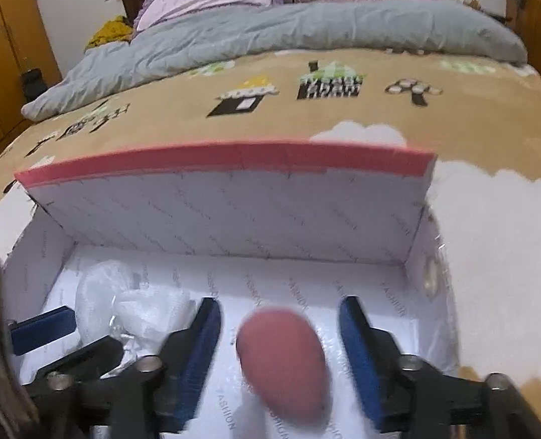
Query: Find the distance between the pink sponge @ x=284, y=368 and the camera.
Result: 0.114 metres.
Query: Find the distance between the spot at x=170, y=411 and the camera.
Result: 0.061 metres.
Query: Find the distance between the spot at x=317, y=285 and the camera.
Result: 0.171 metres.
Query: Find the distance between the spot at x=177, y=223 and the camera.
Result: 0.183 metres.
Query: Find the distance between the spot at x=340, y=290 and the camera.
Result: 0.166 metres.
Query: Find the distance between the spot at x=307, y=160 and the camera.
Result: 0.119 metres.
